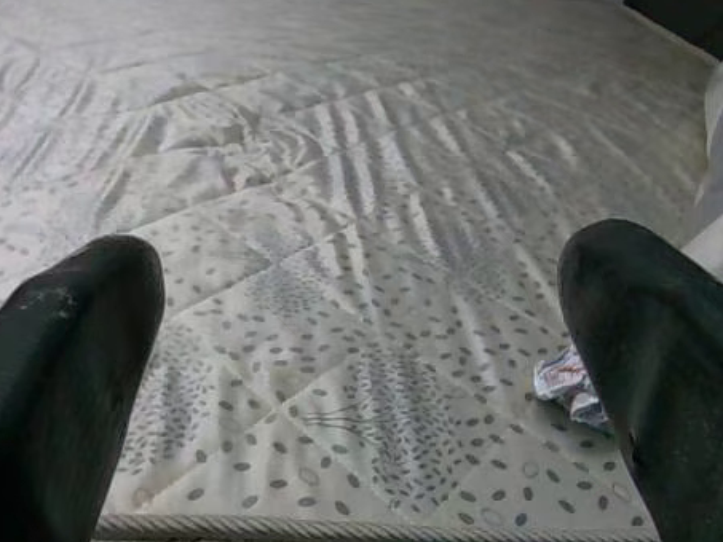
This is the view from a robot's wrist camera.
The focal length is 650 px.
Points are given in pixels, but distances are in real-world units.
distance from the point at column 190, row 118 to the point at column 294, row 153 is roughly 123 mm
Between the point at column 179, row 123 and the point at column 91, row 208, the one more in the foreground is the point at column 91, row 208.
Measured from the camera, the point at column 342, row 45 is 942 mm away.
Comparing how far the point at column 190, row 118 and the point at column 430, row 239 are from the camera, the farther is the point at column 190, row 118.
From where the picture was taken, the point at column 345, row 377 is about 408 mm away.
